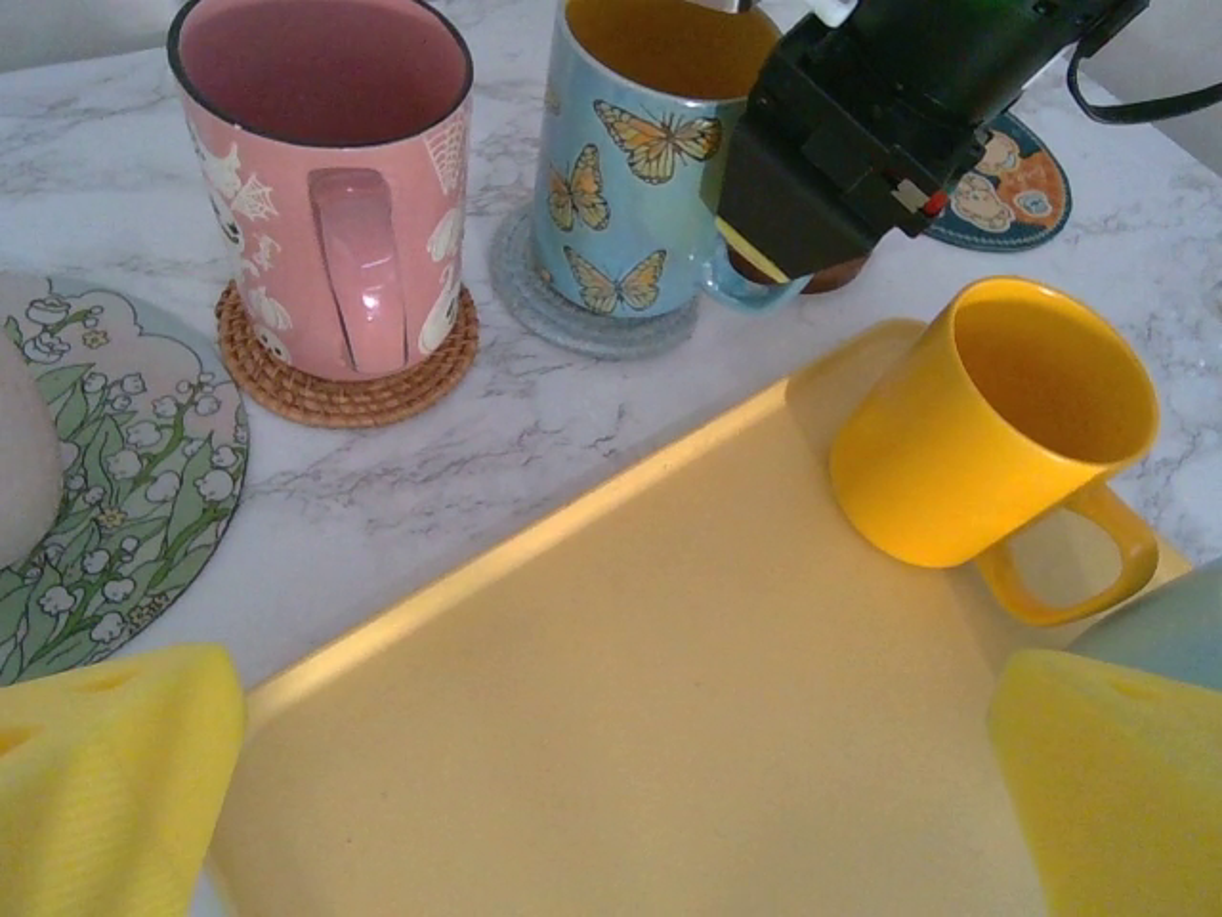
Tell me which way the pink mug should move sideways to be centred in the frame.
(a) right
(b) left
a
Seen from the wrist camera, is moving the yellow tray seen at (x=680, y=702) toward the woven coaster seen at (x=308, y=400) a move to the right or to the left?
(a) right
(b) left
b
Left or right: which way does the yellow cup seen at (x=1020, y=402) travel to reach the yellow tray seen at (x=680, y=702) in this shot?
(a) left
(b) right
a
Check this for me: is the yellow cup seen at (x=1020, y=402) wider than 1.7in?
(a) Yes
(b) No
a
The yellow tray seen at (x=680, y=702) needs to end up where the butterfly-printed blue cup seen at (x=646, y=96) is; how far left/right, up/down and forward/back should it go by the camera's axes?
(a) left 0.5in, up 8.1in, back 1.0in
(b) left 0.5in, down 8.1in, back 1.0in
a
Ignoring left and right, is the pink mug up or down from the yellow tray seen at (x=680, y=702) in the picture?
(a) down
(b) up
b
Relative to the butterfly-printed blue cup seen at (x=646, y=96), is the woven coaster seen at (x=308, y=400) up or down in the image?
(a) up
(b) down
b
